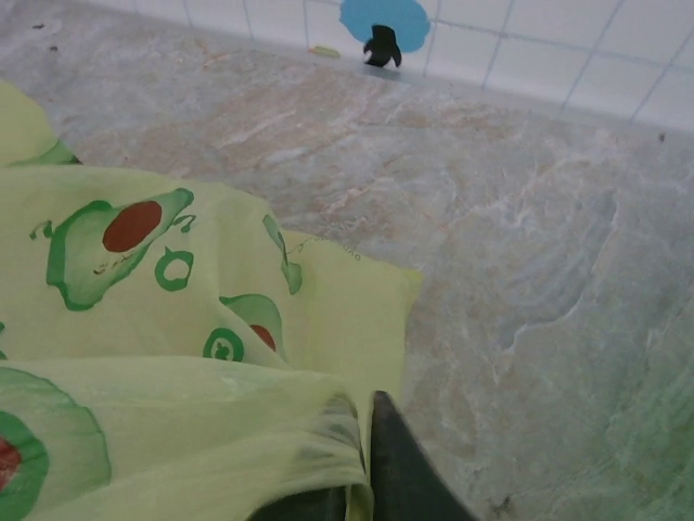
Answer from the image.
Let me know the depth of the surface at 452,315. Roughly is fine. about 28 cm
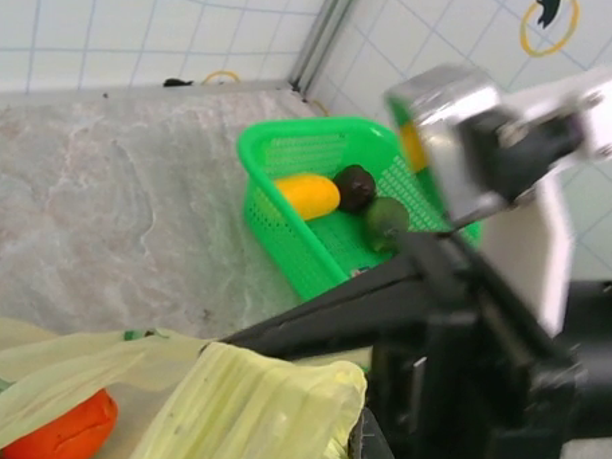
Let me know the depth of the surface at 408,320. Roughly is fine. about 15 cm
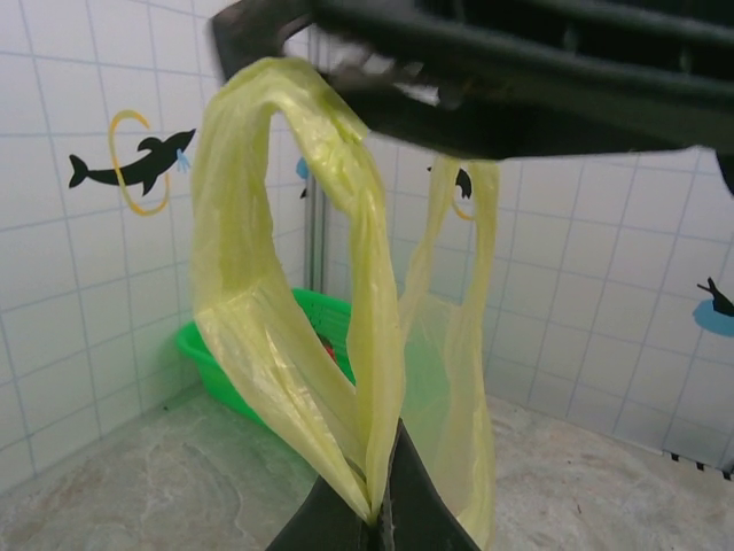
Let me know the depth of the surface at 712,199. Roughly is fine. about 57 cm
